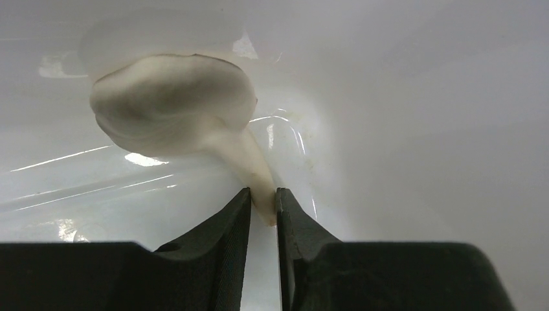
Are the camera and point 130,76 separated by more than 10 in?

No

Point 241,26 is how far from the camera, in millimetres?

Close to 147 mm.

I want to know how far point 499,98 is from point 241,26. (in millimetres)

Close to 181 mm.

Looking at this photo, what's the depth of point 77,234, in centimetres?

It's about 13.2 cm away.

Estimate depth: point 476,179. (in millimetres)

It's roughly 189 mm from the lens.

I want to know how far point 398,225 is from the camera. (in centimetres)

I'd say 17.4 cm.

